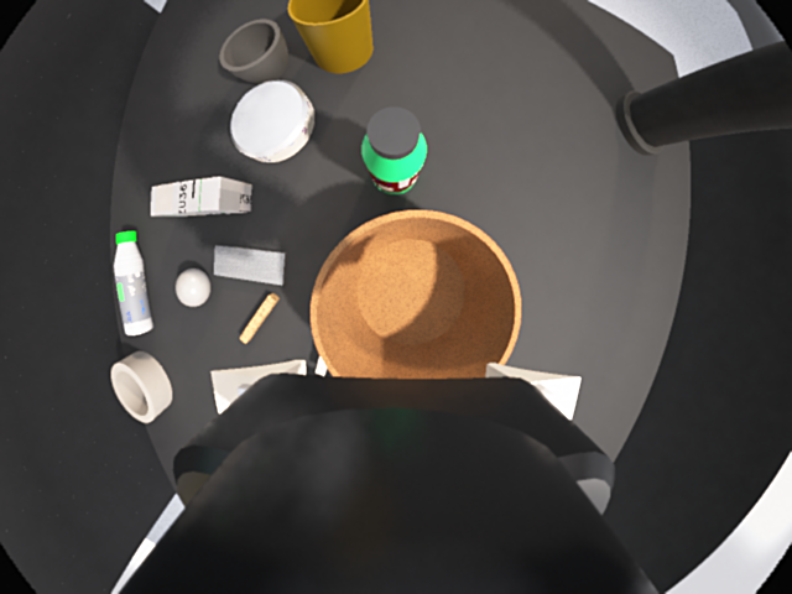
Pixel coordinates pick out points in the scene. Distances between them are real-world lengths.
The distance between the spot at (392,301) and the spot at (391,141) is 18 centimeters.
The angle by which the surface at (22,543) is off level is 90 degrees.
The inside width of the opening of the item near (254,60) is 6 centimeters.
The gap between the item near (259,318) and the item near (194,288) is 6 centimeters.
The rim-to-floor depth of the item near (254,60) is 5 centimeters.
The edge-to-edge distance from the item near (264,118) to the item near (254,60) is 1 centimeter.
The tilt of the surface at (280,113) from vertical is 90 degrees.
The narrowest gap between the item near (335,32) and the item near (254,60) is 2 centimeters.
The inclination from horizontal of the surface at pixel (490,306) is 79 degrees.
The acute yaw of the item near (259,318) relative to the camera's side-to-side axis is 48 degrees.
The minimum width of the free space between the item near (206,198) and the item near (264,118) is 3 centimeters.
